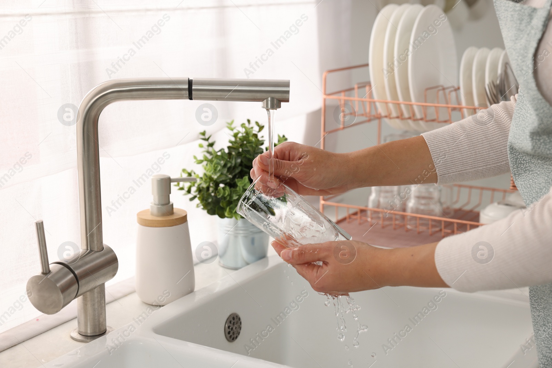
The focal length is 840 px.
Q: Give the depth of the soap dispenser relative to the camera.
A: Roughly 46.5 inches.
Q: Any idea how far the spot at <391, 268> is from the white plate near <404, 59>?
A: Roughly 26.3 inches.
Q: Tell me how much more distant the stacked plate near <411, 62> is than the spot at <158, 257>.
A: Roughly 11.4 inches.
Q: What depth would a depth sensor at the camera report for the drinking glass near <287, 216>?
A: Roughly 40.7 inches.
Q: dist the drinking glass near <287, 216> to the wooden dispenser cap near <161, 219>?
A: Roughly 8.8 inches.
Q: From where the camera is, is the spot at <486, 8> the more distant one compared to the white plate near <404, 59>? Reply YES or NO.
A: YES.
